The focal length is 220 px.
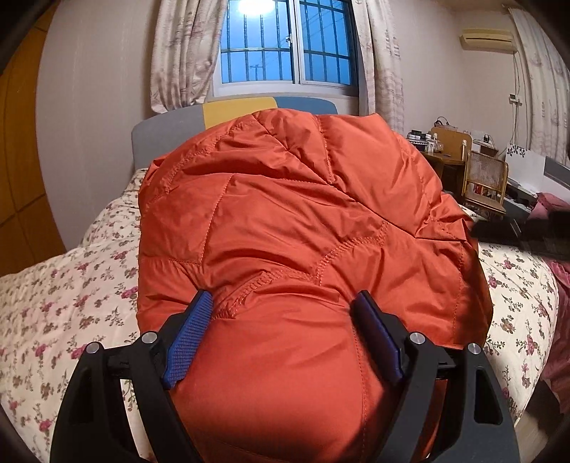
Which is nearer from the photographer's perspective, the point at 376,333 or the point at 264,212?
the point at 376,333

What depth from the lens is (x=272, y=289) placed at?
10.6cm

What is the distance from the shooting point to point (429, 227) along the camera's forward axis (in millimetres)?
133

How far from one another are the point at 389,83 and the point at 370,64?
0.177 m

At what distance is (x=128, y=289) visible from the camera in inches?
9.93

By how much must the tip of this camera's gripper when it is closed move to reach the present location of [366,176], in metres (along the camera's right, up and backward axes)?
(0.054, 0.075, -0.005)

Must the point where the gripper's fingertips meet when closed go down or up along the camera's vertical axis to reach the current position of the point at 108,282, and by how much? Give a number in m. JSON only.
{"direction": "down", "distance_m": 0.037}

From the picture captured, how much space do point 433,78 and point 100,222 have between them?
2.724m

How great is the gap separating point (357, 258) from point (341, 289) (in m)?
0.023

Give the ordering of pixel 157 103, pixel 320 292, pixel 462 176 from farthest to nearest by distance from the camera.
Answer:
pixel 462 176 > pixel 157 103 > pixel 320 292

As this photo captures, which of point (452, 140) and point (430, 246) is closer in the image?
point (430, 246)

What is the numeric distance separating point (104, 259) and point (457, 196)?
2.083m

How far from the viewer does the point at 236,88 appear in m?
1.137

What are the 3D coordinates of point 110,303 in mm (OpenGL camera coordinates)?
(-238, -91, -220)

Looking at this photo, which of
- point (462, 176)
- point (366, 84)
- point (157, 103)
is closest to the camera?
point (157, 103)

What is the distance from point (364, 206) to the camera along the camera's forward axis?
0.443ft

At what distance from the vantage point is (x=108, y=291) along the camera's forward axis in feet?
0.796

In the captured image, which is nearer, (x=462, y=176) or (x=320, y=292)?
(x=320, y=292)

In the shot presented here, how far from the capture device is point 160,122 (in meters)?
0.831

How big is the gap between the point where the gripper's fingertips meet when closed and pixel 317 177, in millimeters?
74

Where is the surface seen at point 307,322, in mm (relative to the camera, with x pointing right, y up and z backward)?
(11, -39, -94)

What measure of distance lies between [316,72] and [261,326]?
6.008 feet

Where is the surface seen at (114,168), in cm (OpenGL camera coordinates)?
(-106.7, 43.2, -102.2)

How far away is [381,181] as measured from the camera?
0.137 m

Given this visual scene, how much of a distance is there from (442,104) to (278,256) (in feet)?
8.392

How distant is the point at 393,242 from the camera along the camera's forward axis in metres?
0.129

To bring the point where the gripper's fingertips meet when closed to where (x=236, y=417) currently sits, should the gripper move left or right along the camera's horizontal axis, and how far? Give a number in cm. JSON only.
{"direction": "left", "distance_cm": 1.7}
